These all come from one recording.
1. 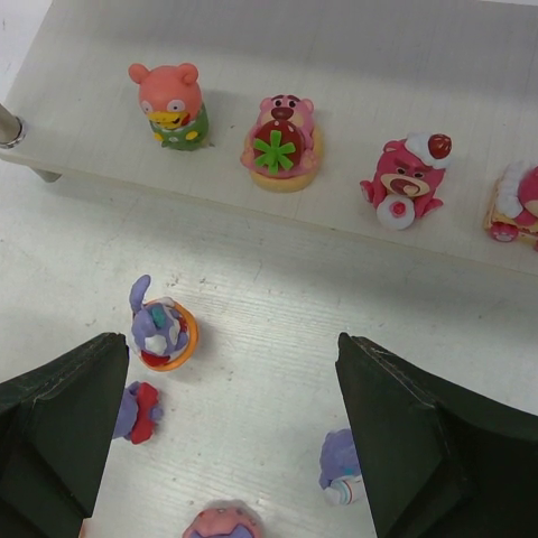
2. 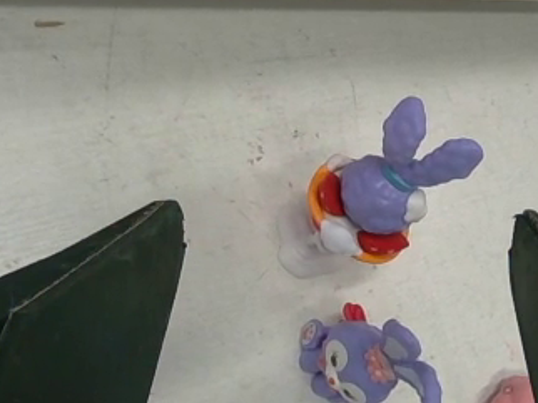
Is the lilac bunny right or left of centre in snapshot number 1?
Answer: left
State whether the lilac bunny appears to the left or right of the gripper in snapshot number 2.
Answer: right
